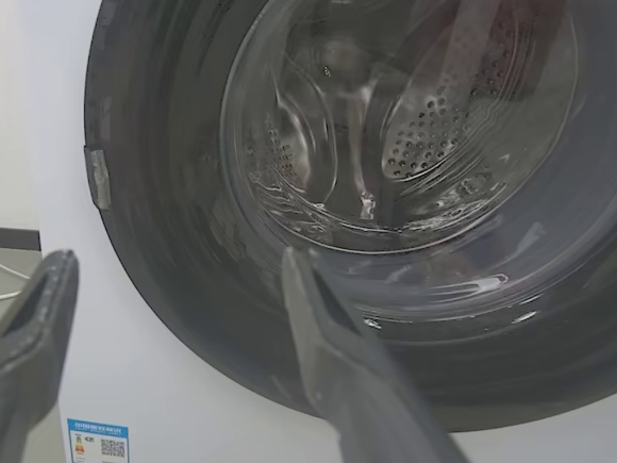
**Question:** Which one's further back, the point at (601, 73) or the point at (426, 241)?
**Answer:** The point at (426, 241) is further.

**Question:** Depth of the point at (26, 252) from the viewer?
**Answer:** Looks like 1122 millimetres.

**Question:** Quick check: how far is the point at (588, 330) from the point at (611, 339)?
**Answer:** They're about 17 millimetres apart.

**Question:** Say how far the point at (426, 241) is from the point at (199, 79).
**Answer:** Just about 257 millimetres.

